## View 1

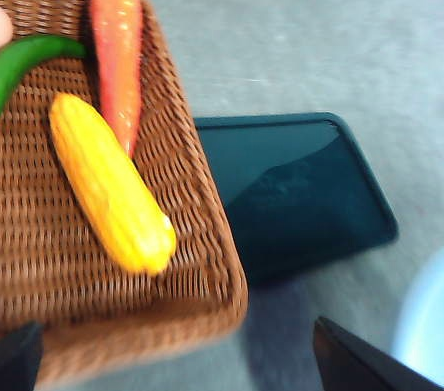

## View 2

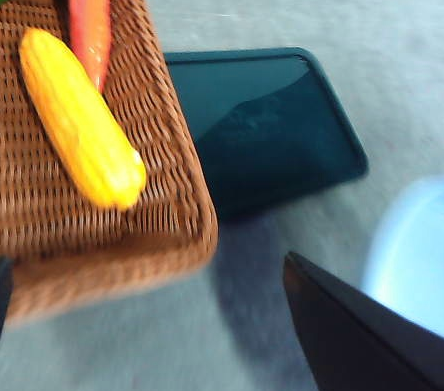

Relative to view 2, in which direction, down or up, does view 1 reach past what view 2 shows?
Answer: up
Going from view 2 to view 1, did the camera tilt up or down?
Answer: up
